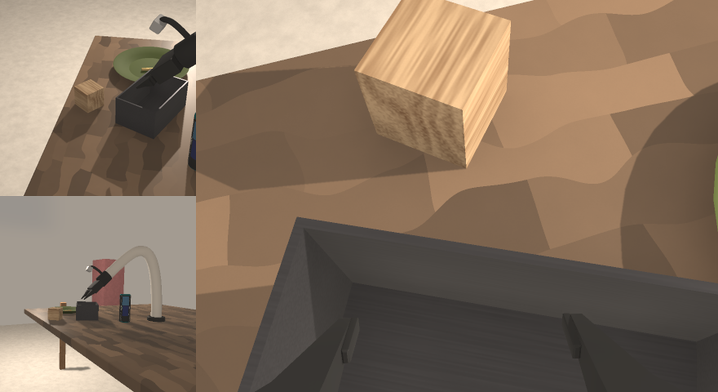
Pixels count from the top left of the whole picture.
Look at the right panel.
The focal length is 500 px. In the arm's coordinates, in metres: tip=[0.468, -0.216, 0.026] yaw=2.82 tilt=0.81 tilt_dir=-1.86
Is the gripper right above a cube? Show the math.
Cube: at (436, 77)
Going straight down, the gripper lands at: (469, 361)
Offset right in the picture: about -0.009 m
Offset up in the picture: about 0.117 m
Picture right, in the arm's axes = (cos(yaw), sin(yaw)) = (cos(2.82), sin(2.82)) = (-0.949, 0.316)
Picture up, in the arm's axes = (-sin(yaw), cos(yaw)) = (-0.316, -0.949)
Move = offset right * picture right + offset up * picture up = -0.009 * (-0.949, 0.316) + 0.117 * (-0.316, -0.949) = (-0.028, -0.114) m
New position = tip + move = (0.468, -0.216) + (-0.028, -0.114) = (0.440, -0.330) m
Length of the move = sqrt((-0.028)^2 + (-0.114)^2) = 0.117 m
Lined up (within 0.02 m)? 0.117 >= 0.02, so no
